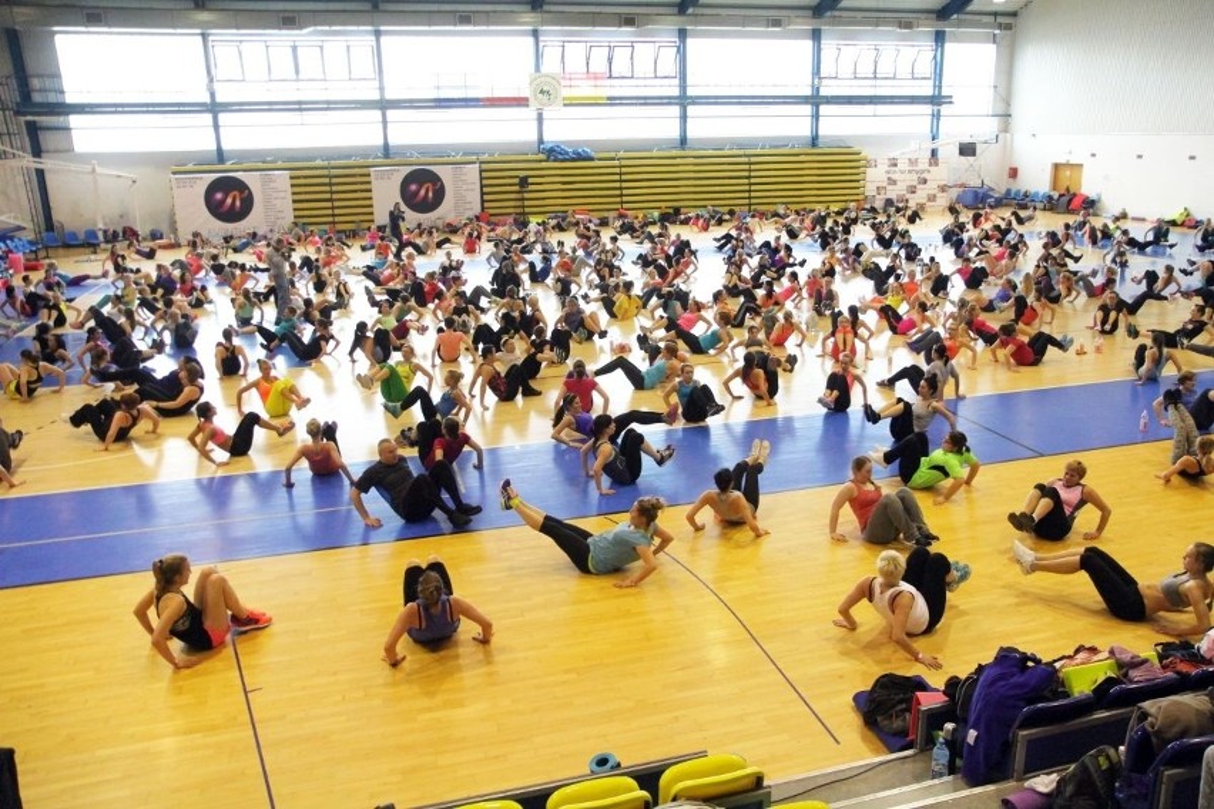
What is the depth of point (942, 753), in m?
6.12
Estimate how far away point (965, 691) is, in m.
6.21
